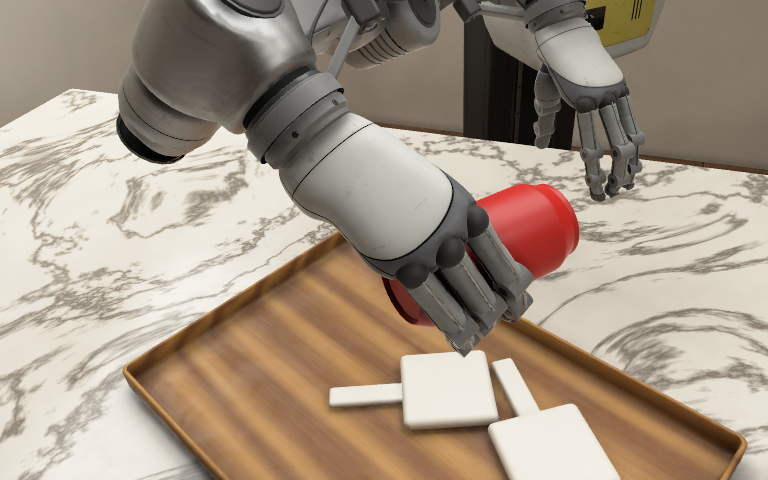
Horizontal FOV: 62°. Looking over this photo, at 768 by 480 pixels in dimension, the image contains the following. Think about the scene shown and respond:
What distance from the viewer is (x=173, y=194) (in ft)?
3.30

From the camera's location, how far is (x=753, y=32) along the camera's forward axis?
2030 millimetres

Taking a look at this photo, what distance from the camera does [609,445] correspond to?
0.59m

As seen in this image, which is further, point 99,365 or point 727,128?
point 727,128

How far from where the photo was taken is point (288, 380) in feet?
2.22

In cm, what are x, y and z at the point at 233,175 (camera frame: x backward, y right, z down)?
(-103.9, -24.7, -10.6)

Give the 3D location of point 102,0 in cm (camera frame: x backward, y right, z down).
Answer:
(-223.1, -99.2, -84.4)

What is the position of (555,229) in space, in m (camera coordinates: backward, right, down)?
(-0.387, 0.105, -0.006)

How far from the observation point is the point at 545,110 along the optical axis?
70.0 cm

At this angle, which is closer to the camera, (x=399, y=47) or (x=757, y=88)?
(x=399, y=47)

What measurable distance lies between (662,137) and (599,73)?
190.8 cm

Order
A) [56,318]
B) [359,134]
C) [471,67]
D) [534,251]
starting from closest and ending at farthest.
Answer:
[359,134], [534,251], [56,318], [471,67]

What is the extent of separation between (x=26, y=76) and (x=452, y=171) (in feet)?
5.42

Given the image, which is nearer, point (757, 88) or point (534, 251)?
point (534, 251)

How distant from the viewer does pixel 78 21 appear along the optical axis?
2154mm

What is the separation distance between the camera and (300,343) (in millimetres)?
720

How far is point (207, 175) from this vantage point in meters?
1.04

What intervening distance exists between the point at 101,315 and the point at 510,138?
36.73 inches

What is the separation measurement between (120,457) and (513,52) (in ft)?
3.00

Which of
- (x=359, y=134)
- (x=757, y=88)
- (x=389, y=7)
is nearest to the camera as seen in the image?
(x=359, y=134)

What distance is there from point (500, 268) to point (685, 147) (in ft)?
7.43

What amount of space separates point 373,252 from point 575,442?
0.35 meters

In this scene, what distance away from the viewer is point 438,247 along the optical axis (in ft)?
1.08
